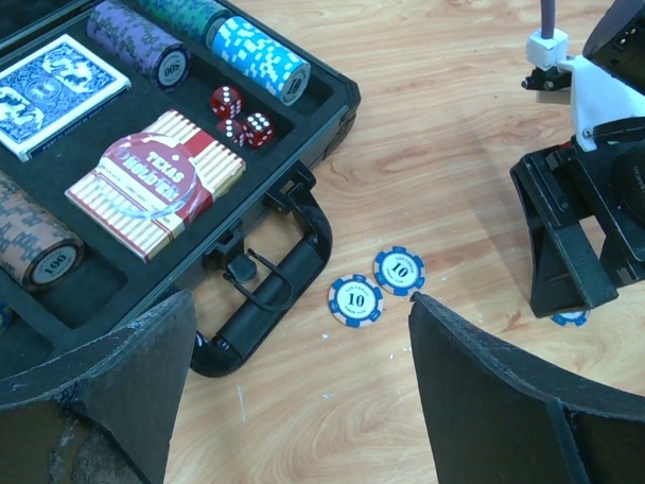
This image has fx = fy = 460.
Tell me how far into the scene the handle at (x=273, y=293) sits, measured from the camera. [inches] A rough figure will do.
Around 12 in
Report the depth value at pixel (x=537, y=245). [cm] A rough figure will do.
Around 31 cm
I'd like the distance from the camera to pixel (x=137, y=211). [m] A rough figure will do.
Around 0.26 m
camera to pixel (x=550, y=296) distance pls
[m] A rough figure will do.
Around 0.32 m
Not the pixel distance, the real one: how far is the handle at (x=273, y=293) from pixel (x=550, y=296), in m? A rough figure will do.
Around 0.19 m
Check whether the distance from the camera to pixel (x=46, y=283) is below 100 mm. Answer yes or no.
No
